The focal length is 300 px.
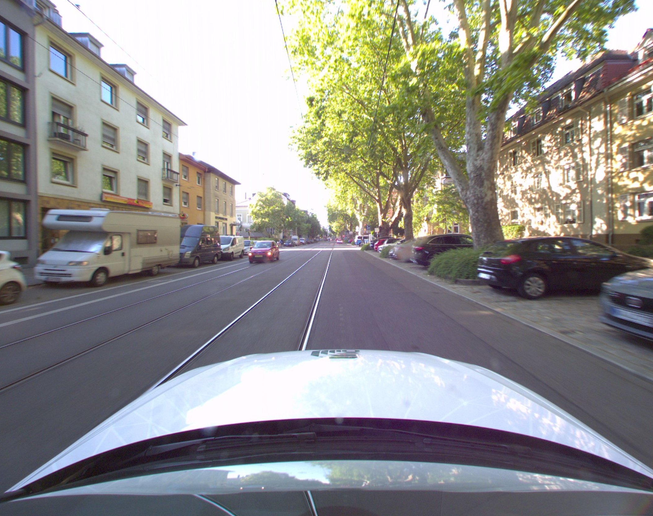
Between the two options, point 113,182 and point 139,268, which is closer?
point 139,268

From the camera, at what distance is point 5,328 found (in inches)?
228

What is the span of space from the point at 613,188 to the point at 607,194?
46 centimetres

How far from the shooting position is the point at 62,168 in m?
19.5

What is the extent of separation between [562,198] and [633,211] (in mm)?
5334

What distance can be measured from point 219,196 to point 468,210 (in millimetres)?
33647

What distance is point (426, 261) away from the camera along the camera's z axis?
1377cm

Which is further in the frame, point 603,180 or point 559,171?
point 559,171

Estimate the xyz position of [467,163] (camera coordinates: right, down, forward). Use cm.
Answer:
(549, -365, 1128)

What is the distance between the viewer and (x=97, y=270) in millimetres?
11005

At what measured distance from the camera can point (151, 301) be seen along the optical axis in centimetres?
784

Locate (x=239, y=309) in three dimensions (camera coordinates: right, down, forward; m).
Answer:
(-1.92, 1.11, 6.74)

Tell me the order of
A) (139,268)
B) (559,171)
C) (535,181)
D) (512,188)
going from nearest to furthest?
1. (139,268)
2. (559,171)
3. (535,181)
4. (512,188)

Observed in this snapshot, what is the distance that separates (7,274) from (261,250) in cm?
1292

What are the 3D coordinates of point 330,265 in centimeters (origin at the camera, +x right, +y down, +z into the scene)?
(24, 38, 1741)

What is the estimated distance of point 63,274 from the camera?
1043 centimetres

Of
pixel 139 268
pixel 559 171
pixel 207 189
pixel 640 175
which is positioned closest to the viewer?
pixel 139 268

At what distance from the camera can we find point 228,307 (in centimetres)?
689

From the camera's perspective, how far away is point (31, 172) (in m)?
15.3

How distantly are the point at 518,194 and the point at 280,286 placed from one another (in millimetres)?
27309

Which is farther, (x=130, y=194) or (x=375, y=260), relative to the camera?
(x=130, y=194)

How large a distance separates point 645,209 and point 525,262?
16975mm

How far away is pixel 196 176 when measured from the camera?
34.1 meters
